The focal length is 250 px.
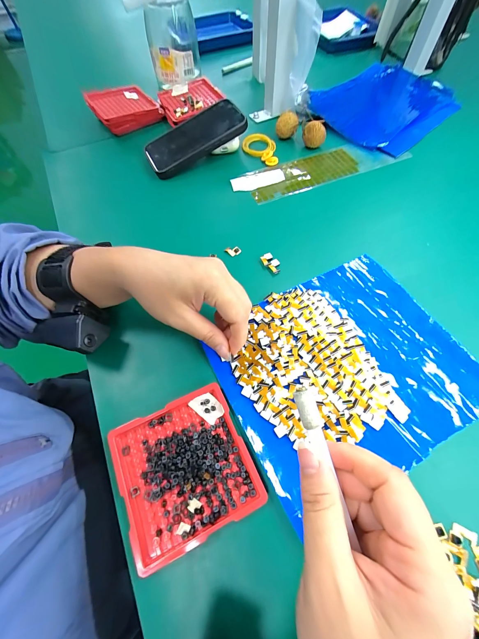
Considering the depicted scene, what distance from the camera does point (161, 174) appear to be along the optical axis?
14.89 inches

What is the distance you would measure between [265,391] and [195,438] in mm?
73

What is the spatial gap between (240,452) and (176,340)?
0.12 metres

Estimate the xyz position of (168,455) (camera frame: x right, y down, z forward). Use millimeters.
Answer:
(-58, 111, 205)

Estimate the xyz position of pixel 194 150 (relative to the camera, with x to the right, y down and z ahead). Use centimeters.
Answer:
(-6.7, -25.2, 37.4)

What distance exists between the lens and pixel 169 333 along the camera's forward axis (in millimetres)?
262

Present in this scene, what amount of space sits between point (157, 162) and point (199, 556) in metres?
0.47

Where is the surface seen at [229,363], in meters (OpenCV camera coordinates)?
(-0.009, 0.043, 0.245)

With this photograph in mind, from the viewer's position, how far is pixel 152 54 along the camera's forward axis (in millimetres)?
452

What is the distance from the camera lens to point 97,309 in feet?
0.81

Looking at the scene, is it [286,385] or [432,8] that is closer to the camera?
[286,385]

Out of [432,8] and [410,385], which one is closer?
[410,385]

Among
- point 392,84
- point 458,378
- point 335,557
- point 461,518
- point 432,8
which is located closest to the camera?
point 335,557

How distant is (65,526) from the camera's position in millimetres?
197

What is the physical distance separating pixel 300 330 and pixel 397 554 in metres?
0.18

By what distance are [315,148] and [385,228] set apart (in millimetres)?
212

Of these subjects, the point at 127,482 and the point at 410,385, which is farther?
the point at 410,385

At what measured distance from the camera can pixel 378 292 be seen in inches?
11.26

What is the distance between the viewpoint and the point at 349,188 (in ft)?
1.36

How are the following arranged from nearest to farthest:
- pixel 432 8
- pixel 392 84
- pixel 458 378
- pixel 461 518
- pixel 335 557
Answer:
1. pixel 335 557
2. pixel 461 518
3. pixel 458 378
4. pixel 432 8
5. pixel 392 84

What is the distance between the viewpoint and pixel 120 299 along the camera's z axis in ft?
0.77

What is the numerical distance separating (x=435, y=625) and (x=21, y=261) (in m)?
0.33

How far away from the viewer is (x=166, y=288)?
189mm
